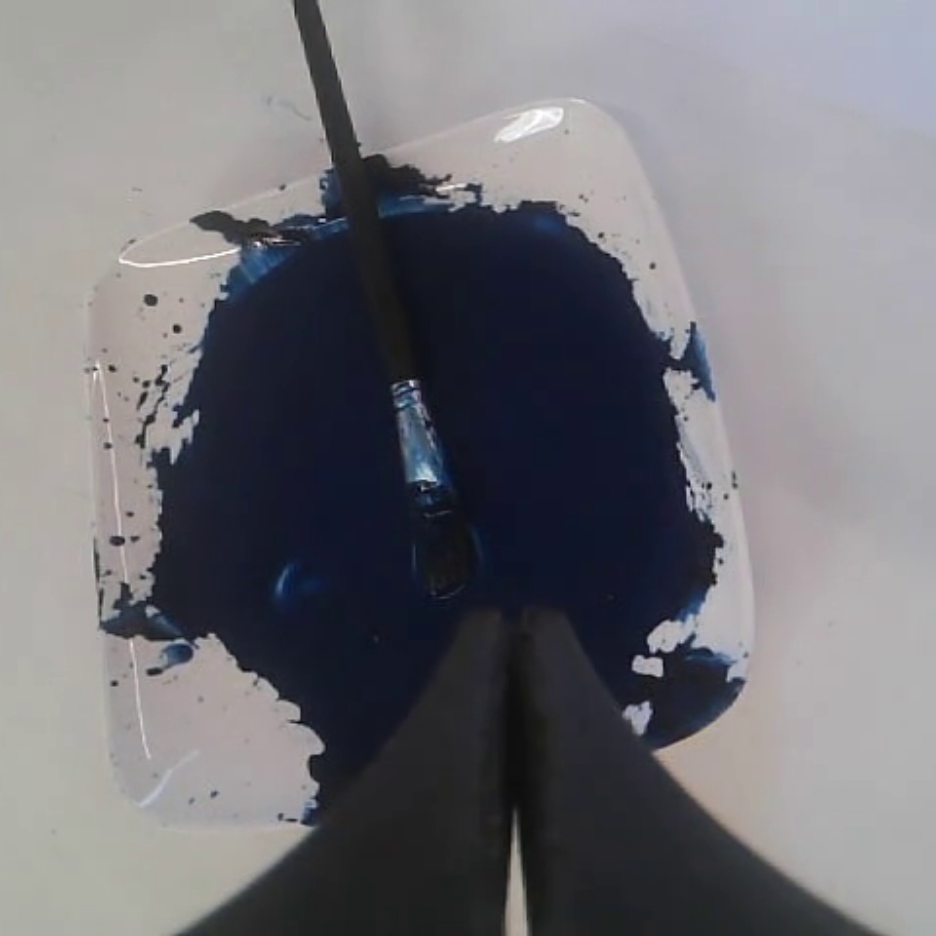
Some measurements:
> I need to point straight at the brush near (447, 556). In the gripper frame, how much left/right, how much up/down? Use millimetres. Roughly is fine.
Left by 20mm / down by 88mm.
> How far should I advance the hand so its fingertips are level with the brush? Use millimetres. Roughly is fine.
196mm.
